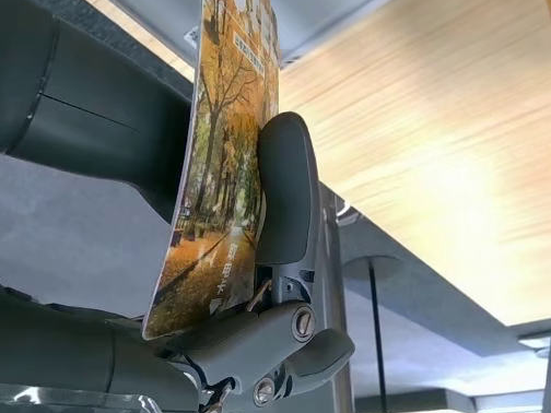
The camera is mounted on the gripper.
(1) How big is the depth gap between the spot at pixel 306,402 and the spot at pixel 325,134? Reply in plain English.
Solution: Around 800 mm, I think.
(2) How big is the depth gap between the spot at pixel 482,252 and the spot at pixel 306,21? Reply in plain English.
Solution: Around 213 mm, I think.
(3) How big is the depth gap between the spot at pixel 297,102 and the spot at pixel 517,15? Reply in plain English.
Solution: Around 40 mm, I think.
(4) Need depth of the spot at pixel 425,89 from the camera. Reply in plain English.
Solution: Looks like 228 mm.
